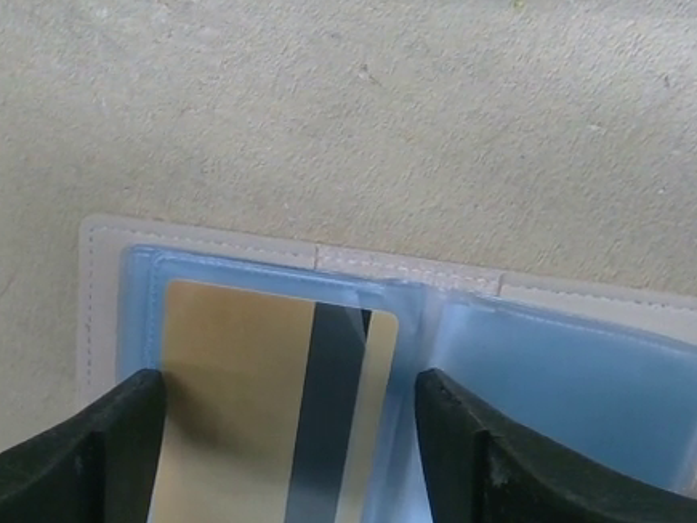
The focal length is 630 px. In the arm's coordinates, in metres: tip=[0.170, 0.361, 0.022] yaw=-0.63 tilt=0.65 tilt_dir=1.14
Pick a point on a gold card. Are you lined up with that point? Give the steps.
Gold card: pixel (234, 437)
Spot straight below the gripper: (294, 372)
Offset right in the image ≈ -0.016 m
Offset up in the image ≈ -0.018 m
Image right, in the arm's axes = (cos(yaw), sin(yaw)) = (cos(-0.63), sin(-0.63)) = (0.808, -0.589)
Image up, in the arm's axes = (-sin(yaw), cos(yaw)) = (0.589, 0.808)
Move = offset right × image right + offset up × image up = -0.016 × (0.808, -0.589) + (-0.018) × (0.589, 0.808) = (-0.024, -0.005) m
Target = tip + move = (0.170, 0.361) + (-0.024, -0.005) = (0.146, 0.356) m
Distance to move = √((-0.024)² + (-0.005)²) = 0.025 m
Lined up (within 0.02 m)? 0.025 ≥ 0.02, so no
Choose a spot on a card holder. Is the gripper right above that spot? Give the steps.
Card holder: pixel (574, 389)
Spot straight below the gripper: (294, 372)
Offset right in the image ≈ 0.068 m
Offset up in the image ≈ -0.002 m
Image right, in the arm's axes = (cos(yaw), sin(yaw)) = (cos(-0.63), sin(-0.63)) = (0.808, -0.589)
Image up, in the arm's axes = (-sin(yaw), cos(yaw)) = (0.589, 0.808)
Move = offset right × image right + offset up × image up = 0.068 × (0.808, -0.589) + (-0.002) × (0.589, 0.808) = (0.054, -0.042) m
Target = tip + move = (0.170, 0.361) + (0.054, -0.042) = (0.224, 0.319) m
Distance to move = √(0.054² + (-0.042)²) = 0.068 m
Lined up (within 0.02 m)? 0.068 ≥ 0.02, so no
